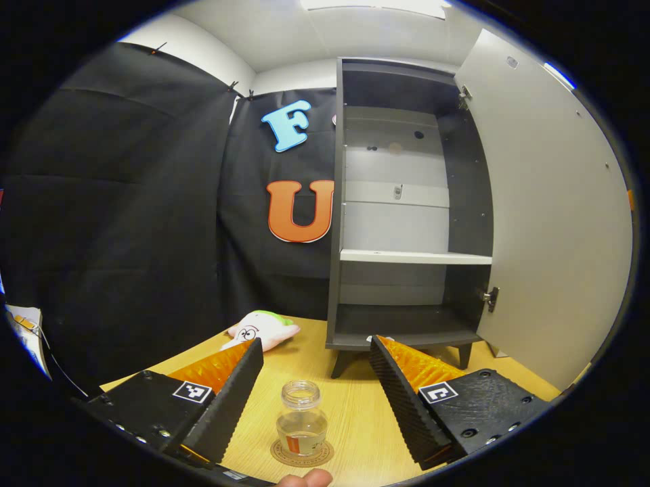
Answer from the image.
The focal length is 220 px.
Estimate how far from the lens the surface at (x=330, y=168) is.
35.3 inches

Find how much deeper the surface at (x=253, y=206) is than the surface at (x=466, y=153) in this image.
17.3 inches

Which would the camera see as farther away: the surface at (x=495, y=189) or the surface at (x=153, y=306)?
The surface at (x=153, y=306)

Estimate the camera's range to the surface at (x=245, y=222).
36.5 inches

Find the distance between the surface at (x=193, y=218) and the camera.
31.4 inches

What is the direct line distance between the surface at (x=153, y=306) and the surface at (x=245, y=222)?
23.2 inches

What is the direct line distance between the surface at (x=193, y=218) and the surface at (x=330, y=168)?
25.5 inches

